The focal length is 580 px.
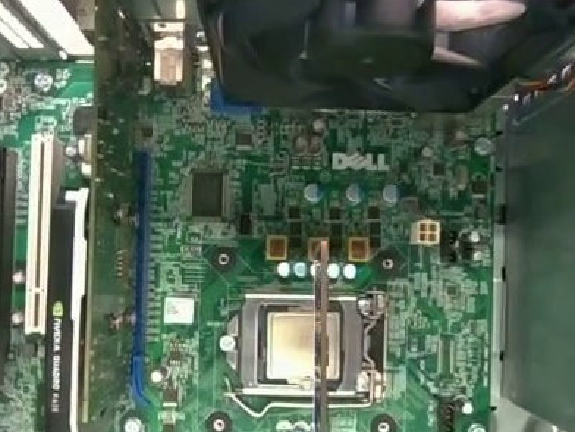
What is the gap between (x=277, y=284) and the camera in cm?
26.3

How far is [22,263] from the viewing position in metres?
0.257

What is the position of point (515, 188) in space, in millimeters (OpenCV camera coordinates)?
(106, -12, 271)

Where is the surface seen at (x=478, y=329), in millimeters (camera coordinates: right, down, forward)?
(89, 53, 266)

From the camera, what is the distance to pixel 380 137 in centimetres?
27.4

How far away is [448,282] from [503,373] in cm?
5.3

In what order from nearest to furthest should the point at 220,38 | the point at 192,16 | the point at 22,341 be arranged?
the point at 220,38 → the point at 192,16 → the point at 22,341

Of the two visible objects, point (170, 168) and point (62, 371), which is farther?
point (170, 168)

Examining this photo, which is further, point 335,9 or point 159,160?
point 159,160

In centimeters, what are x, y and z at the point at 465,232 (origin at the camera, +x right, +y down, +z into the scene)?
(8.2, 0.8, 26.8)

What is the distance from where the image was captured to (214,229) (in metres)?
0.267

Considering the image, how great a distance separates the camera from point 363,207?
10.62 inches

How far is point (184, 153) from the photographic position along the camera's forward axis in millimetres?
270

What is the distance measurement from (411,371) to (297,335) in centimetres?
5.6

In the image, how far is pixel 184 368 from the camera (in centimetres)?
25.9

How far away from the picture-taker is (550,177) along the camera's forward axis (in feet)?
0.779

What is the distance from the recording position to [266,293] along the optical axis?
0.861 feet

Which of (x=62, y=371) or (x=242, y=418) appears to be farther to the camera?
(x=242, y=418)

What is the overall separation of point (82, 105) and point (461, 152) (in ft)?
0.577

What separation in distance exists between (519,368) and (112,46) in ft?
0.703

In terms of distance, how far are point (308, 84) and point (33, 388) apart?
0.180 meters

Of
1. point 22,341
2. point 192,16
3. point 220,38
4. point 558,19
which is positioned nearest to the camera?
point 558,19

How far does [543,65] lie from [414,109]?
5.7 centimetres
